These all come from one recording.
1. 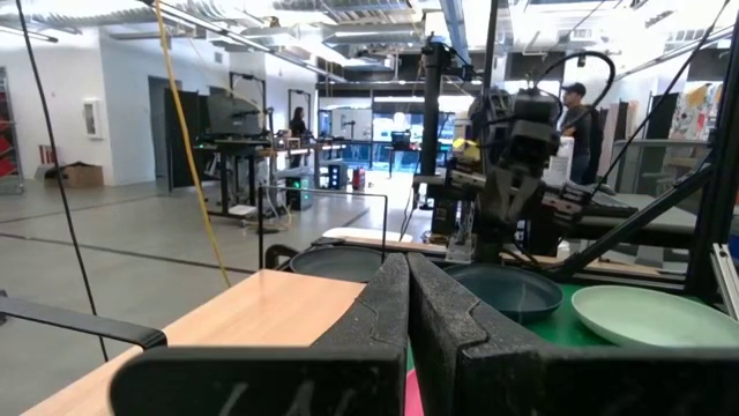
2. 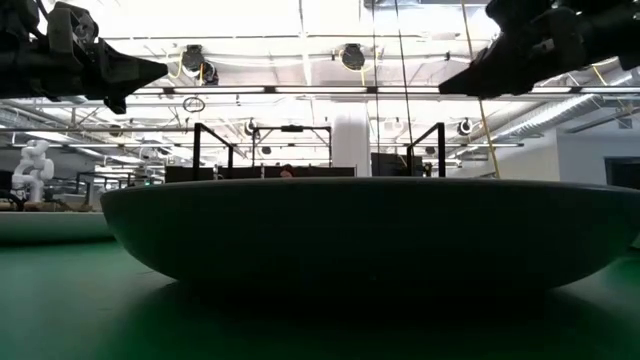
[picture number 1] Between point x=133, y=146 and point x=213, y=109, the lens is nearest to point x=213, y=109.
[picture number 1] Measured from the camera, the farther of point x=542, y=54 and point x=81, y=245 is point x=542, y=54.
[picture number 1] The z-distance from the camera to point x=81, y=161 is 557 cm.
